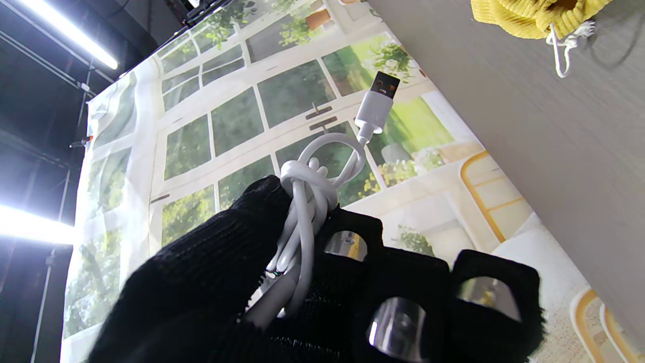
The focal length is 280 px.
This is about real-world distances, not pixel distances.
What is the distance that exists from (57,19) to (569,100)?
2893 mm

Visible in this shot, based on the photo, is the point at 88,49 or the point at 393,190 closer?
the point at 393,190

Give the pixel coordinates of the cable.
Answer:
[307, 201]

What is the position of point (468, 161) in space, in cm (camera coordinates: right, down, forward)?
(28.8, -5.9, 51.6)

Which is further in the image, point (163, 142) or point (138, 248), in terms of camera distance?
point (163, 142)

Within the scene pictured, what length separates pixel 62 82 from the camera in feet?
6.532

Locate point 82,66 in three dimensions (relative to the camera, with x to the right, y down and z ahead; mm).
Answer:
(-1823, -990, 2136)

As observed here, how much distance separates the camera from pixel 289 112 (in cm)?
68.2

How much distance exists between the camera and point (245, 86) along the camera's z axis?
0.777 meters

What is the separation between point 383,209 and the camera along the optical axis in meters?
0.538

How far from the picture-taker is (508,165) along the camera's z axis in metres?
0.470

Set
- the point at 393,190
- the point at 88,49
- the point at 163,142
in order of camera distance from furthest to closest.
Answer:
the point at 88,49 > the point at 163,142 > the point at 393,190

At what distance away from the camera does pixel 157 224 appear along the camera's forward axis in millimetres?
661

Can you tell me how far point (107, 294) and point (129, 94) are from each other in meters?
0.674

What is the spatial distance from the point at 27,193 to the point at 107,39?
1.580 m

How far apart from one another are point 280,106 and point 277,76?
112 millimetres

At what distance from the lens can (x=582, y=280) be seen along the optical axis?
0.413 metres

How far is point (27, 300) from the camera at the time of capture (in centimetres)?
133.1
